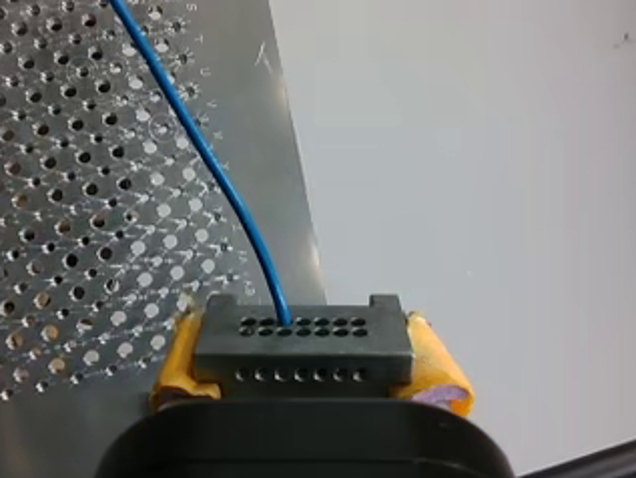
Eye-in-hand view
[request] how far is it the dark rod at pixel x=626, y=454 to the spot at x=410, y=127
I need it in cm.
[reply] The actual distance between the dark rod at pixel x=626, y=454 and the spot at x=410, y=127 is close to 73.1 cm.
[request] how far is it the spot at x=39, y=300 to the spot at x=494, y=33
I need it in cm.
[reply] The actual distance between the spot at x=39, y=300 and the spot at x=494, y=33 is close to 104.2 cm.
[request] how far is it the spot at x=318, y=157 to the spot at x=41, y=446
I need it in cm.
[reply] The actual distance between the spot at x=318, y=157 and the spot at x=41, y=446 is close to 78.2 cm.
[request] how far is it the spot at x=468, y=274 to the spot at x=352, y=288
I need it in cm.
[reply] The actual distance between the spot at x=468, y=274 and the spot at x=352, y=288 is close to 22.5 cm.
